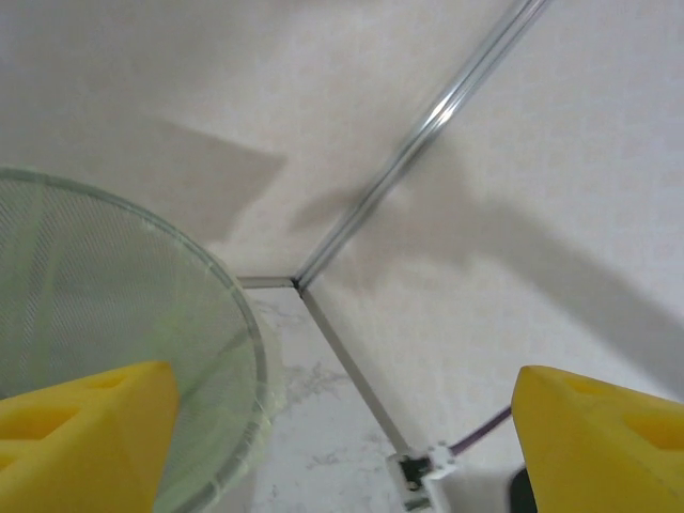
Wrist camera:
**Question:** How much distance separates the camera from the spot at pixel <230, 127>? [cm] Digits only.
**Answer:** 55.3

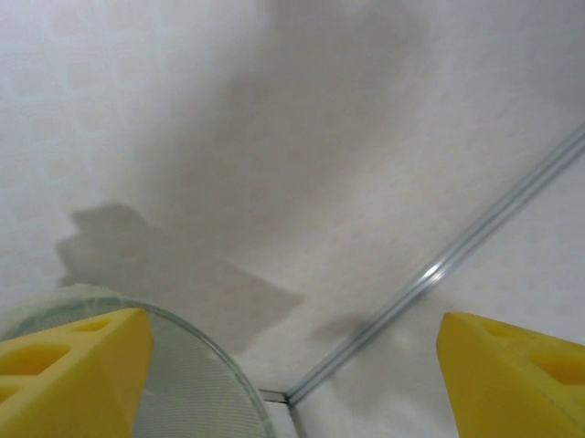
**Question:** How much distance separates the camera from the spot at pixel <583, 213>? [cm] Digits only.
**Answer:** 68.8

